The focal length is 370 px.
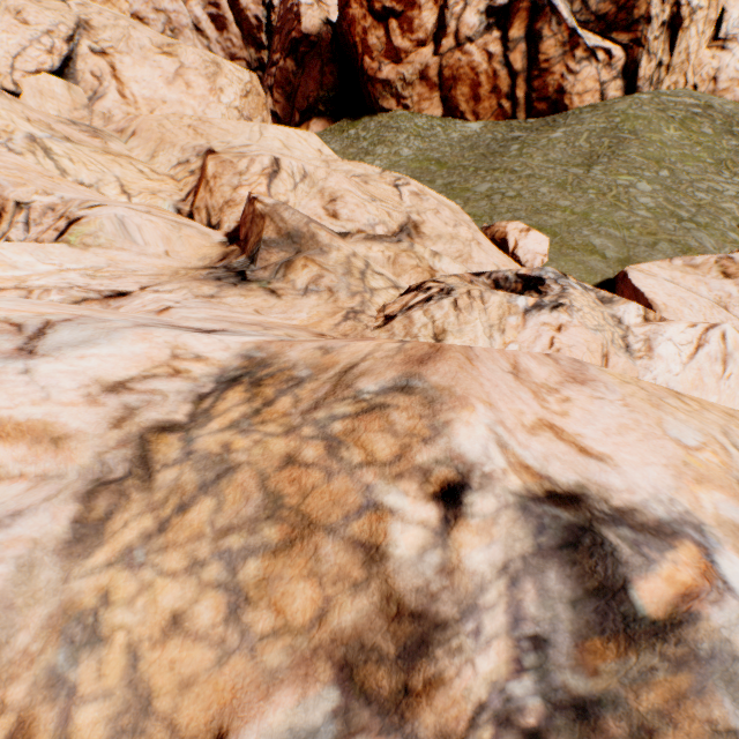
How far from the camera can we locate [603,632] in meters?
2.10

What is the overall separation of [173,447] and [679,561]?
3.60 metres

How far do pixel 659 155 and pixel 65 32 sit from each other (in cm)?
3893

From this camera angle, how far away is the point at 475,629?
6.90 feet

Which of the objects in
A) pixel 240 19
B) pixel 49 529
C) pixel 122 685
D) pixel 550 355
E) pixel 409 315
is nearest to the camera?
pixel 122 685

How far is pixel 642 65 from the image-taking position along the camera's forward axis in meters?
30.4

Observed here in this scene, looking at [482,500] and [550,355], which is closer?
[482,500]

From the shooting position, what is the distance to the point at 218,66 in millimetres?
26500

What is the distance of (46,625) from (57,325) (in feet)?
8.87

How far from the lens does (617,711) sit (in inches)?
81.2

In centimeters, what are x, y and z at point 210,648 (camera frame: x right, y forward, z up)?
(-85, 199, -150)

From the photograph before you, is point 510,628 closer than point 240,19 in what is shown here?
Yes

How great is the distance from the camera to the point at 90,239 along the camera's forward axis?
10.3 m

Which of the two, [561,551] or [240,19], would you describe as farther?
[240,19]

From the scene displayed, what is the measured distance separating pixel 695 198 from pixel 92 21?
3896cm

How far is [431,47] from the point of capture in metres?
31.6

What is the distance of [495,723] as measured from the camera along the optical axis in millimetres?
2117

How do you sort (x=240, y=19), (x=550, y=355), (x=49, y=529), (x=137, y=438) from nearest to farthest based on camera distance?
(x=49, y=529)
(x=137, y=438)
(x=550, y=355)
(x=240, y=19)

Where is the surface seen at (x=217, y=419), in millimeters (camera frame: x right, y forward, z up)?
(-1334, 3246, -441)

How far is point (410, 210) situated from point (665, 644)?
52.9ft

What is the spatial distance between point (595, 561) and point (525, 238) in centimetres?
1725

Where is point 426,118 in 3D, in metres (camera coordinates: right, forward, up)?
(5.13, 33.16, 22.54)

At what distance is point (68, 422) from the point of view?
3.01 m
